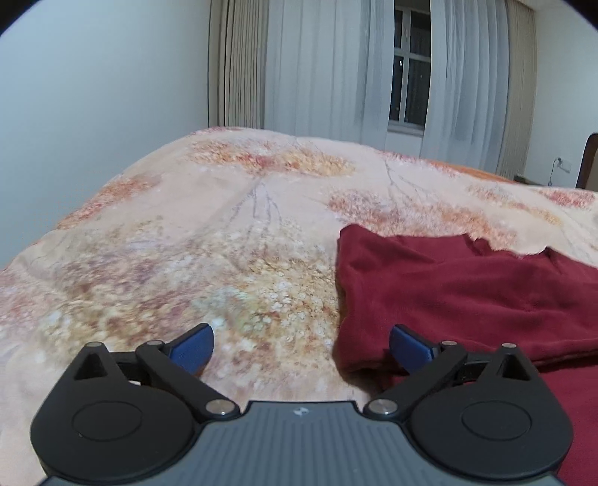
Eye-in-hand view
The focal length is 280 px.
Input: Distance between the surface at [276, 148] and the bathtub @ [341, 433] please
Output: I don't see any bathtub in this image.
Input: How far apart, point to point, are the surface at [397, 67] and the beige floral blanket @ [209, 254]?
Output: 11.2 feet
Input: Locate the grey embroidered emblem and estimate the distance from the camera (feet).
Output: I'd need a view that shows the grey embroidered emblem, and this one doesn't.
